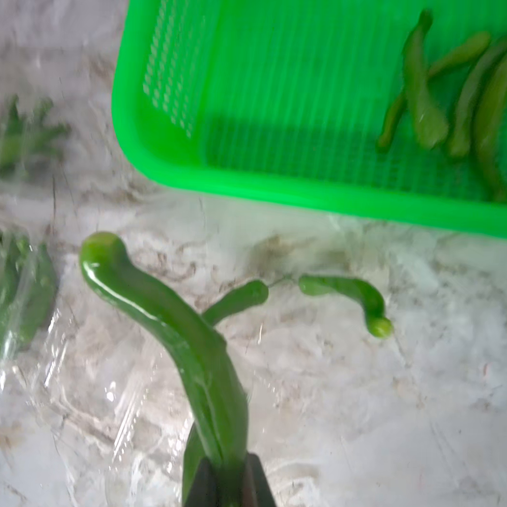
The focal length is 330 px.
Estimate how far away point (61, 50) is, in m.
0.386
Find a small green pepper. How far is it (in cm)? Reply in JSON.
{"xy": [353, 288], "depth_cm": 27.2}
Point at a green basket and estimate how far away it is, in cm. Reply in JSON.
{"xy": [256, 87], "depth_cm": 31.3}
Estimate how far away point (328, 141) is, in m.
0.291
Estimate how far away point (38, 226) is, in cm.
38.0
